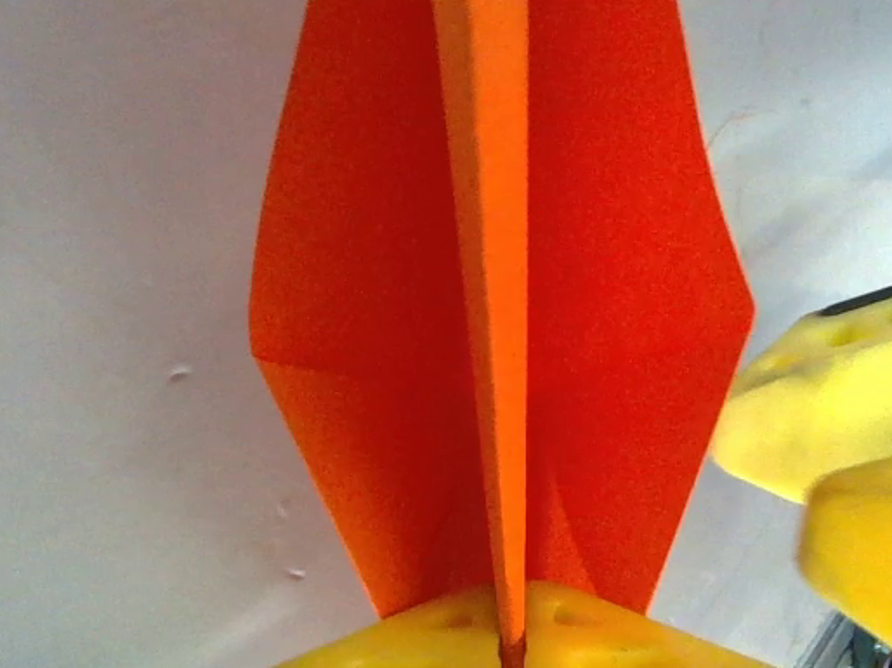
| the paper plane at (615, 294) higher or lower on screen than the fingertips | higher |
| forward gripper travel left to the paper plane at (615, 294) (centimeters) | 2.6 |
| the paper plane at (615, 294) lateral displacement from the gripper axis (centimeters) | right: 1.5 |
